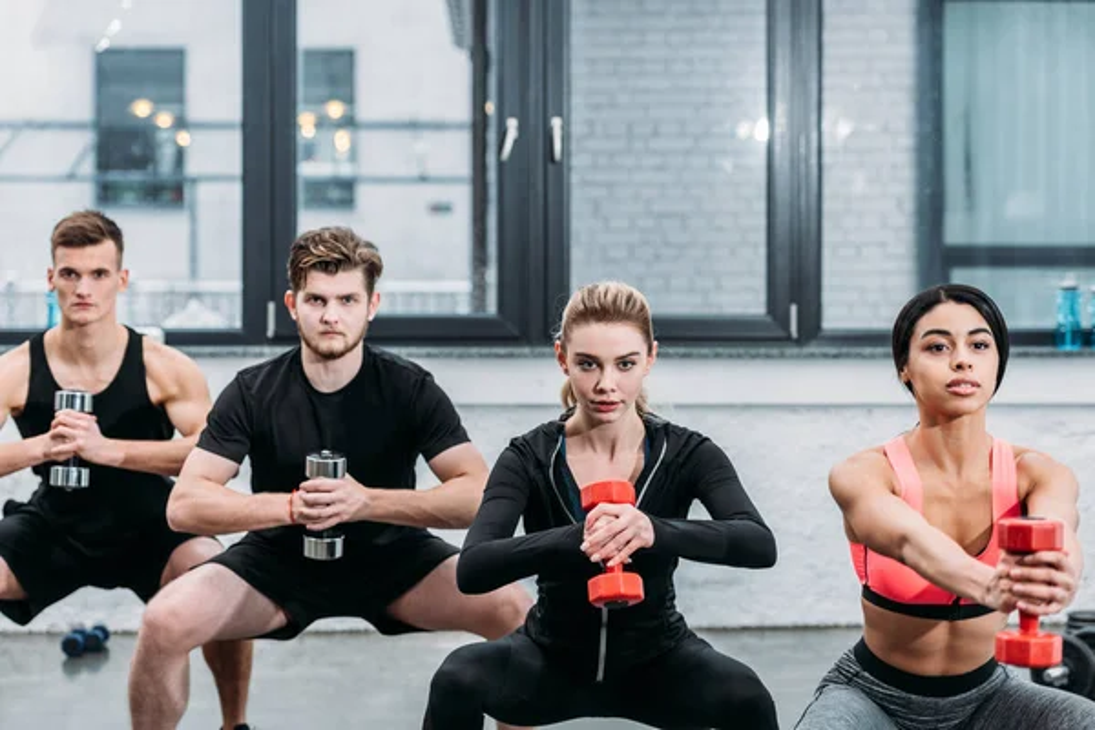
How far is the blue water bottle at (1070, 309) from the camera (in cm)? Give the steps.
Endpoints: (1069, 277), (1069, 350)
Real size ≈ 26.0 cm
Apparent size = 350 − 277 = 73 px
Focal length ≈ 1400 px
Distance = focal length × real size / apparent size = 1400 × 26.0 / 73 = 498.6 cm
